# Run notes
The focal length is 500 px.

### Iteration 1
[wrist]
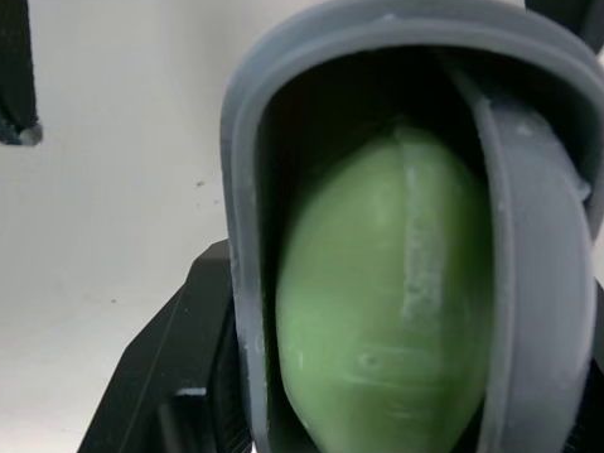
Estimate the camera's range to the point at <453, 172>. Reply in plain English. Somewhere near 53 mm.
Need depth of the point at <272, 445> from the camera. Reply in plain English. Estimated at 67 mm.
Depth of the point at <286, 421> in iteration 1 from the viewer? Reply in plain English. Somewhere near 68 mm.
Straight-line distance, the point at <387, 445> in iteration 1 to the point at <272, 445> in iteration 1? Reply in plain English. ~18 mm

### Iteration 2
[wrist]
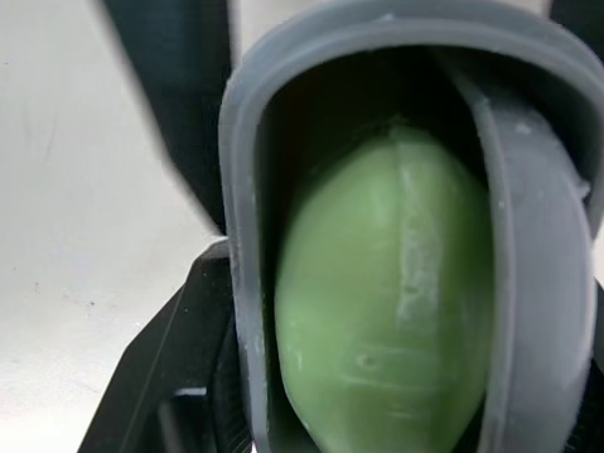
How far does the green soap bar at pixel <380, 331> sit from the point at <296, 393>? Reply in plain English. About 15 mm.

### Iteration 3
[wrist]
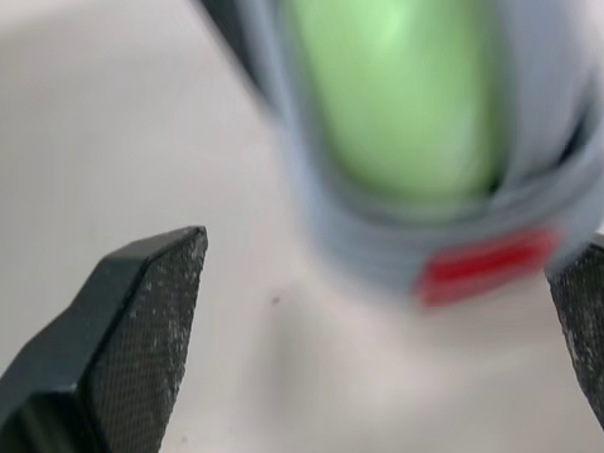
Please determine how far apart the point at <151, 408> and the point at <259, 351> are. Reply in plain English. Somewhere around 56 mm.
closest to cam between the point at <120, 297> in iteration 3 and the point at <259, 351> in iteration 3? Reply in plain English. It looks like the point at <120, 297> in iteration 3 is nearer.
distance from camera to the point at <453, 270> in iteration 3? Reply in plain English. It's roughly 73 mm from the lens.
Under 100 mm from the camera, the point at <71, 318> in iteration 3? yes
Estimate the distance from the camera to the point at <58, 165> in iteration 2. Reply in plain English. Depth: 136 mm.
